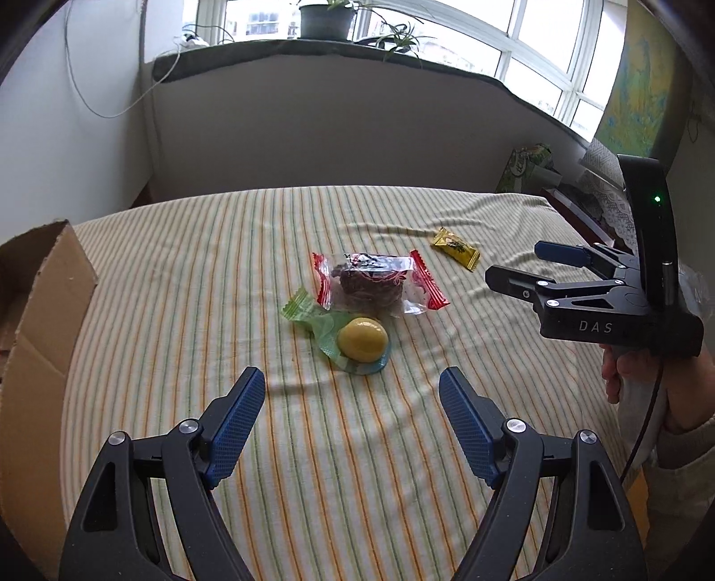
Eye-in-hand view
Prompt: Hey, how wide's the small yellow candy? In centimetres, please.
Response: 2.7 centimeters

Prompt: how far between the striped cloth at pixel (351,481) and the green wrapper at pixel (301,309)
In centimetres, please.
Response: 10.5 centimeters

Prompt: Find which of the striped cloth and the green wrapper lies farther from the camera.
Response: the green wrapper

